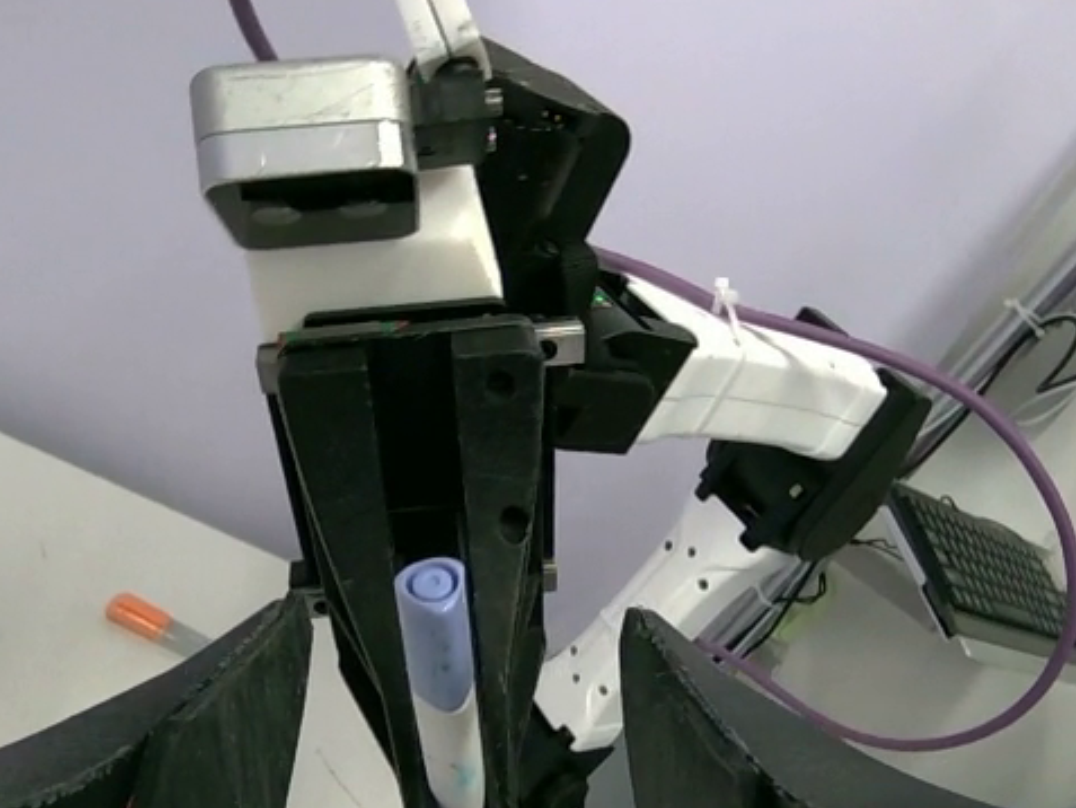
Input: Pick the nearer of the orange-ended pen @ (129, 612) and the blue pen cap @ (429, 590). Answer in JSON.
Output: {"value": "blue pen cap"}
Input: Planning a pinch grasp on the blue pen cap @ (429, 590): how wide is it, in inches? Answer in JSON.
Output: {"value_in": 0.5}
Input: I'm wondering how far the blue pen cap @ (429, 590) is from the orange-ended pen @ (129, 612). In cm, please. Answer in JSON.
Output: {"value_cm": 58.8}
